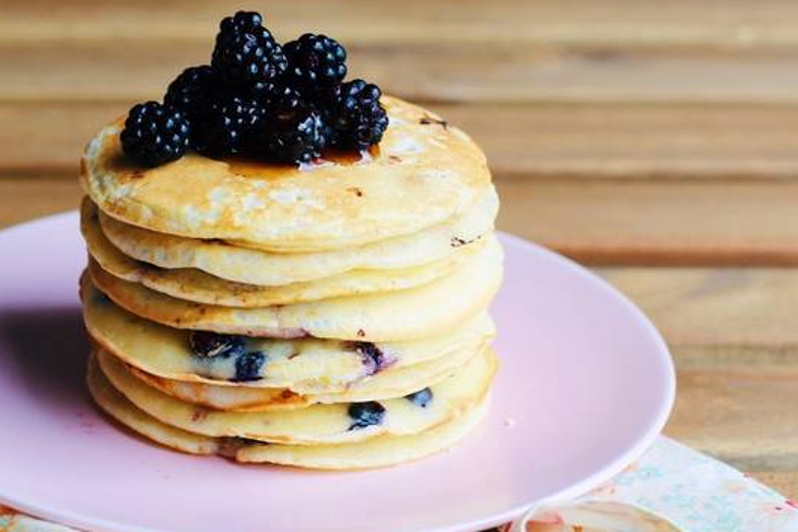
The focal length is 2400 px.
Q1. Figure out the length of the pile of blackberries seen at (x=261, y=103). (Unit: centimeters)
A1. 6.7

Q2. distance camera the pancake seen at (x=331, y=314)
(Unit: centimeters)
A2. 62.0

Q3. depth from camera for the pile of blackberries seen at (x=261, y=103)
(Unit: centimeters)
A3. 64.3

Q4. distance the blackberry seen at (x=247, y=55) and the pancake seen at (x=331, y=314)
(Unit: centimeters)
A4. 7.5

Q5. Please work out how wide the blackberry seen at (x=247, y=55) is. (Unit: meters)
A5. 0.019

